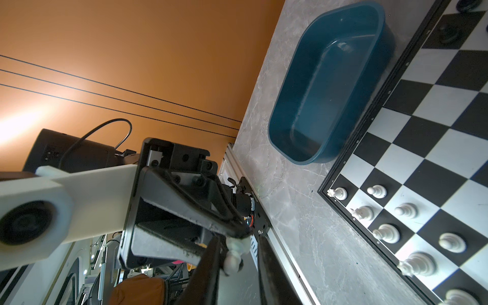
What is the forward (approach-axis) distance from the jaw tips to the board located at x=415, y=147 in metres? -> The board lies ahead of the gripper tips, along the gripper axis, by 0.117 m.
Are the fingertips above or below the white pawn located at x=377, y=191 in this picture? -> In the picture, the fingertips are below the white pawn located at x=377, y=191.
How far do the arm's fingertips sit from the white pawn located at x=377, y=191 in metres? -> The distance separating the white pawn located at x=377, y=191 from the fingertips is 0.215 m.
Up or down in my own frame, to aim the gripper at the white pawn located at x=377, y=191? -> In the tool frame, pointing straight at the white pawn located at x=377, y=191 requires the gripper to move down.
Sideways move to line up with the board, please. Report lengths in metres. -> I need to move sideways to line up with the board, and the move is 0.213 m right.
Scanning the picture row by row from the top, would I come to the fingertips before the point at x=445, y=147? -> No.
